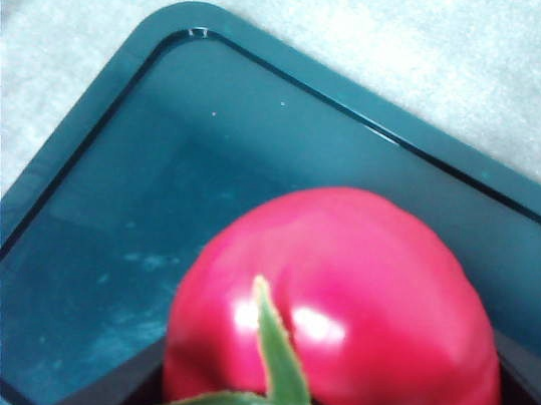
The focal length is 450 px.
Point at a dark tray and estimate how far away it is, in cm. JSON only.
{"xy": [206, 120], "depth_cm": 16.2}
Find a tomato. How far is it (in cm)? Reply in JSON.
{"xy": [379, 308], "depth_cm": 7.7}
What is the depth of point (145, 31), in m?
0.168
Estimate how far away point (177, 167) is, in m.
0.159
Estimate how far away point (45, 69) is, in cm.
17.4
